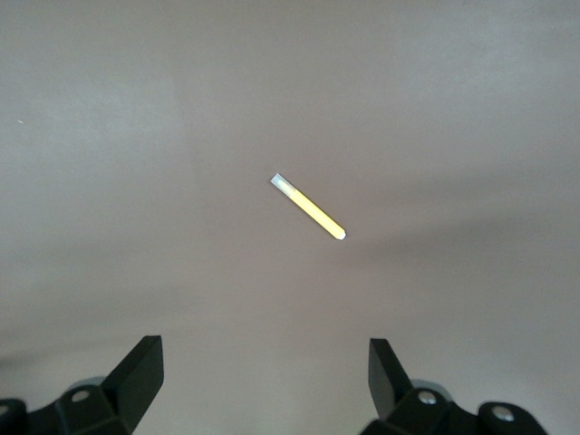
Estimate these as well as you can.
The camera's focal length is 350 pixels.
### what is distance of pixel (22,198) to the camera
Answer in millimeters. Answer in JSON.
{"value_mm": 490}

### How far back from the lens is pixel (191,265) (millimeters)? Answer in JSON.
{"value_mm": 519}

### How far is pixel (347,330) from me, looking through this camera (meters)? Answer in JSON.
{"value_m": 0.551}

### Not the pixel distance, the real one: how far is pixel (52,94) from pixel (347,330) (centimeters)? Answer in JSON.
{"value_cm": 53.6}

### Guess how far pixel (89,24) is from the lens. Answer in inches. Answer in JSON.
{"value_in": 17.3}

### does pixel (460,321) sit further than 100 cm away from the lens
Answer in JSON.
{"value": false}

